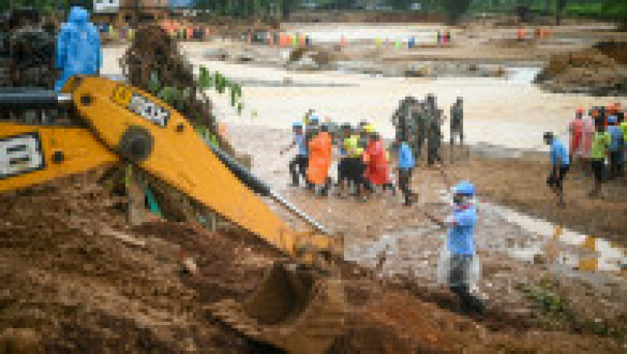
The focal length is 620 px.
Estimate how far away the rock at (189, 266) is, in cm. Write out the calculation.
Endpoints: (190, 257), (190, 274)
Physical size ≈ 11.2 cm
Size in the image = 274 - 257 = 17 px
Depth = focal length · physical size / size in the image = 620 · 11.2 / 17 = 408.5 cm
